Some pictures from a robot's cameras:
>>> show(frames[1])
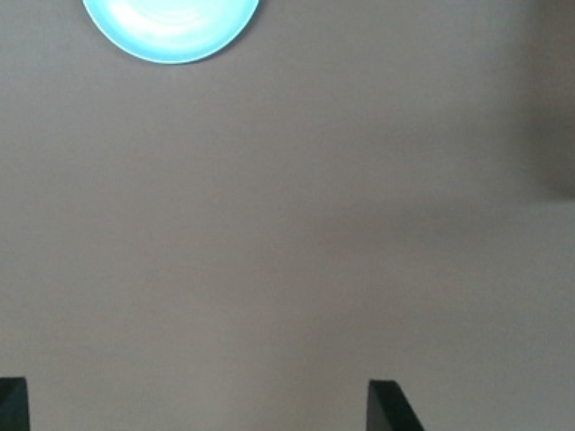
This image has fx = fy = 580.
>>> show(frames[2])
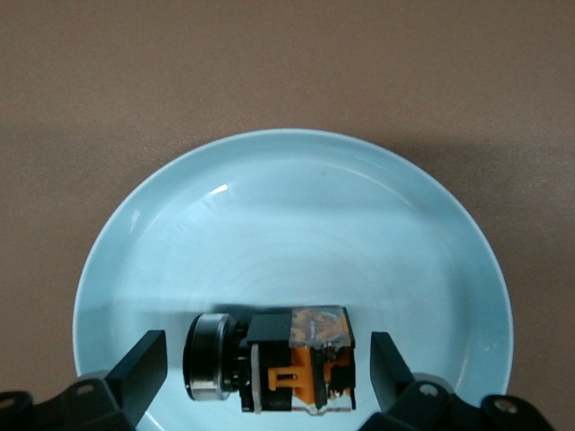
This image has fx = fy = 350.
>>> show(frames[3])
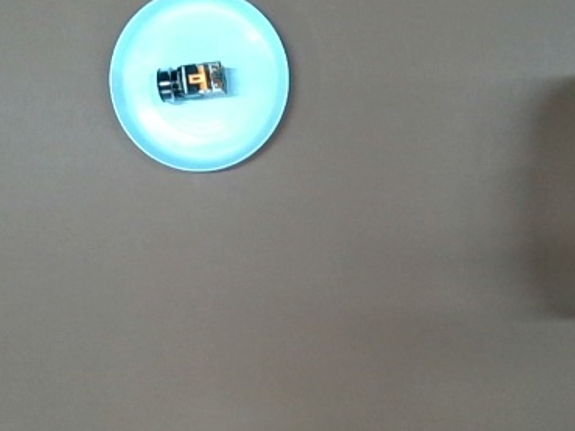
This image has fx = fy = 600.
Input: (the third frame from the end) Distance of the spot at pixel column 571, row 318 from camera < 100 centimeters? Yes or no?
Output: yes
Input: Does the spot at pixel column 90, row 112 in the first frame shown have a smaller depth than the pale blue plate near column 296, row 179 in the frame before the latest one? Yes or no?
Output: no
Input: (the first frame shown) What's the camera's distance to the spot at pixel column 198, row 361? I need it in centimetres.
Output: 65.6 centimeters
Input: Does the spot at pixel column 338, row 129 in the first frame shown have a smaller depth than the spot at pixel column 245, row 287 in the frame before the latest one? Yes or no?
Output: no
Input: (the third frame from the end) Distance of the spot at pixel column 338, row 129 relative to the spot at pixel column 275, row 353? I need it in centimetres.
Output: 25.8 centimeters
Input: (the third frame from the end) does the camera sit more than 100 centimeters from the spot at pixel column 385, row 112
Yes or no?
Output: no
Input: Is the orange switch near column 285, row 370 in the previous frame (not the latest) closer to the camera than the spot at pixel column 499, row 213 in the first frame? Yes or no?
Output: yes
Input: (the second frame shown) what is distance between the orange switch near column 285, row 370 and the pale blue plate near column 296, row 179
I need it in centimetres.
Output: 7.5 centimeters
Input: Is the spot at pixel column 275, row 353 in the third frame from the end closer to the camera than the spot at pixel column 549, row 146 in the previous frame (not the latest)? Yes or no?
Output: no
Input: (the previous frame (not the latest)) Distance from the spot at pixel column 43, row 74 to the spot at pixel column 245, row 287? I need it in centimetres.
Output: 12.9 centimeters
